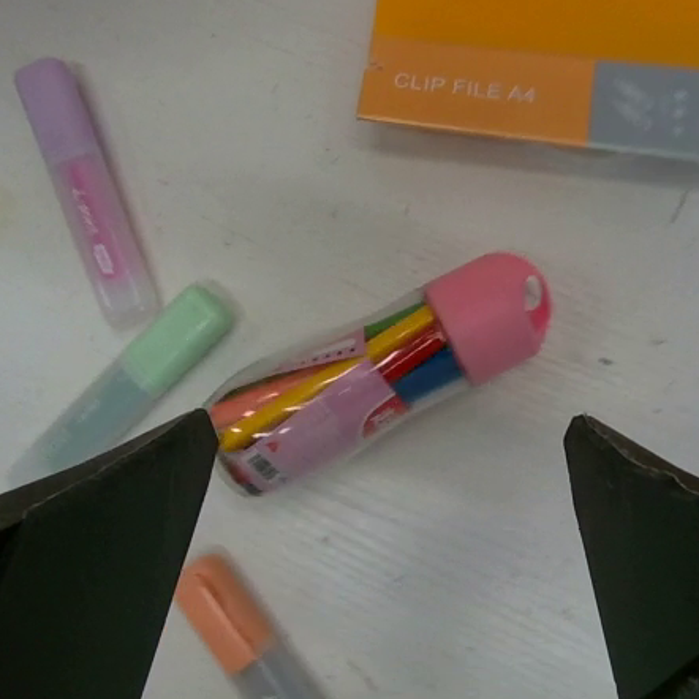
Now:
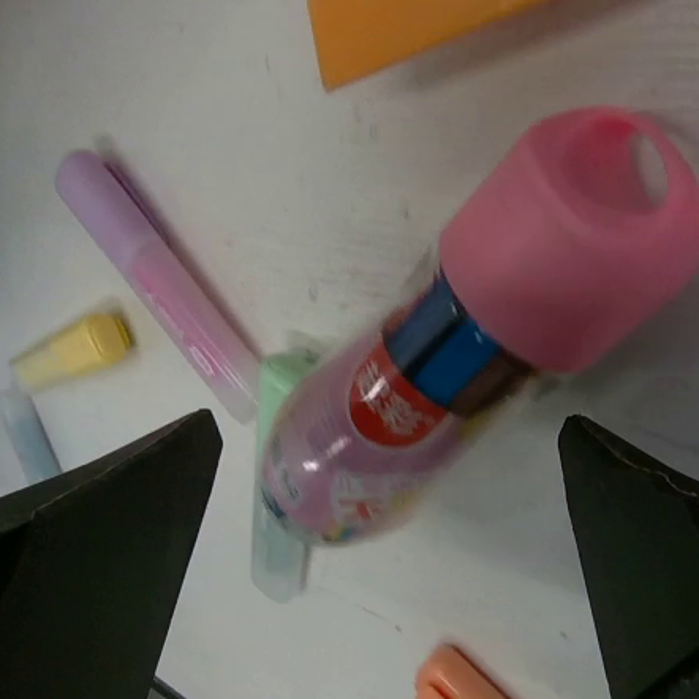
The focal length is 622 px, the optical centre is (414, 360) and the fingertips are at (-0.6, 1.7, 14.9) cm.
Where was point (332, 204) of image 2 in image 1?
[279, 190]
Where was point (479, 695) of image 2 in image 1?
[238, 600]
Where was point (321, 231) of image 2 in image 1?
[260, 204]
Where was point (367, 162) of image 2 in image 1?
[320, 174]
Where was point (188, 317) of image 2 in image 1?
[105, 221]
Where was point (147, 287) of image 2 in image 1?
[78, 184]
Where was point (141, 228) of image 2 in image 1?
[91, 140]
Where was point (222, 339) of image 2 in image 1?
[129, 249]
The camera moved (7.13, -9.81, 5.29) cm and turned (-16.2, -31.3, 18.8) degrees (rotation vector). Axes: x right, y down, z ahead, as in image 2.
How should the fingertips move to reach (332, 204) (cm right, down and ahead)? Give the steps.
Match in image 1: (279, 190)
Lens distortion: small
Without the rotation = (279, 190) rotated by (16.2, 31.3, -18.8) degrees = (541, -22)
Disparity in y = -22 - 204 = -226 px
Pixels from centre = -22 - 360 = -382 px
Depth = (focal length · move down - pixels from centre · move ahead) / disparity = (622 · (-9.81) - (-382) · 5.29) / (-226) = (-6101.82 - (-2020.78)) / (-226) = -4081.04 / (-226) = 18.1 cm
Right of the camera = (x - centre x) · depth / focal length = (332 - 414) · 18.1 / 622 = -2.4 cm
Down from the camera = (y - centre y) · depth / focal length = (204 - 360) · 18.1 / 622 = -4.5 cm
From the fingertips = (right, down, depth) - fingertips = (-2.4, -4.5, 18.1) - (-0.6, 1.7, 14.9) = (-1.8, -6.2, 3.2) cm
Is that point where the fingertips would close? no
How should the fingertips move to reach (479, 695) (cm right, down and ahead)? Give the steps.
Match in image 1: (238, 600)
Lens distortion: small
Without the rotation = (238, 600) rotated by (16.2, 31.3, -18.8) degrees = (639, 401)
Disparity in y = 401 - 695 = -294 px
Pixels from centre = 401 - 360 = 41 px
Depth = (focal length · move down - pixels from centre · move ahead) / disparity = (622 · (-9.81) - 41 · 5.29) / (-294) = (-6101.82 - 216.89) / (-294) = -6318.71 / (-294) = 21.5 cm
Right of the camera = (x - centre x) · depth / focal length = (479 - 414) · 21.5 / 622 = 2.2 cm
Down from the camera = (y - centre y) · depth / focal length = (695 - 360) · 21.5 / 622 = 11.6 cm
From the fingertips = (right, down, depth) - fingertips = (2.2, 11.6, 21.5) - (-0.6, 1.7, 14.9) = (2.8, 9.9, 6.6) cm
Is that point where the fingertips would close? no
